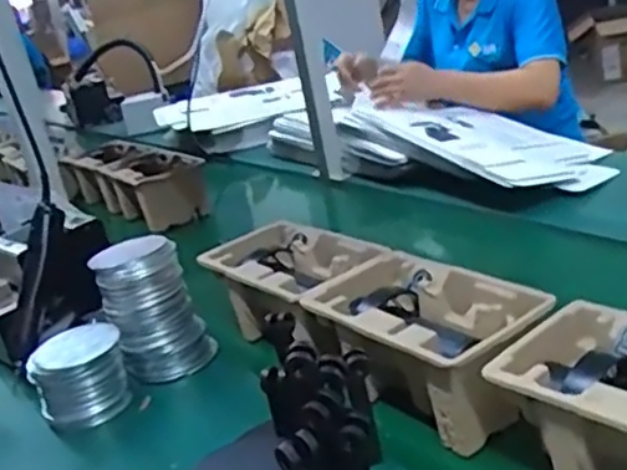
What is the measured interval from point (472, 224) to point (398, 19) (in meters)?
0.487

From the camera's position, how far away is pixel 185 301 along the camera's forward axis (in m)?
0.917

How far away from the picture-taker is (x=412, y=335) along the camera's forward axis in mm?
689

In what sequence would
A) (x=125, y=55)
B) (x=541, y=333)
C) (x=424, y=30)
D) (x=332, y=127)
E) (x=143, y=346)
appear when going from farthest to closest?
(x=125, y=55)
(x=424, y=30)
(x=332, y=127)
(x=143, y=346)
(x=541, y=333)

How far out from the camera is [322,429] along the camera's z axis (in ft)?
1.713

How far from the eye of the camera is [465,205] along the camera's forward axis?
140.9cm

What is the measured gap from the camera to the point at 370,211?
1.533 metres

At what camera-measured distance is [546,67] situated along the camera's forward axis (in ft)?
5.112

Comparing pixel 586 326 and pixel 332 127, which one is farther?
pixel 332 127

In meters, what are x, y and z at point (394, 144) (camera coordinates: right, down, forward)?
(0.151, -0.167, 1.414)

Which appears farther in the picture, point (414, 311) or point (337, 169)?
point (337, 169)

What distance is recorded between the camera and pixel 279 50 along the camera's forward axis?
2.482 metres

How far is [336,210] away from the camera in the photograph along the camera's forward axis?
157.1cm

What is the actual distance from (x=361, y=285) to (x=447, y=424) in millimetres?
208

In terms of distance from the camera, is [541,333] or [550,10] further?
[550,10]

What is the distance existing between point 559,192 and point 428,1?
832mm

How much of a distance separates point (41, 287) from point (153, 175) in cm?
52.3

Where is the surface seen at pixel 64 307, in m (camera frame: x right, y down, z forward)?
(-0.335, 0.098, 1.041)

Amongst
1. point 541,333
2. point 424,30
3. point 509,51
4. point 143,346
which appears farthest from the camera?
point 424,30

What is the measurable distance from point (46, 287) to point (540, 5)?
1.191 meters

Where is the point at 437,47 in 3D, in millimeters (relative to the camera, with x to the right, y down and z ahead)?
(310, -468, 1904)

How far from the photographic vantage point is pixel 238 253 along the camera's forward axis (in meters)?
1.002

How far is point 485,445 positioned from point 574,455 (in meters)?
0.114
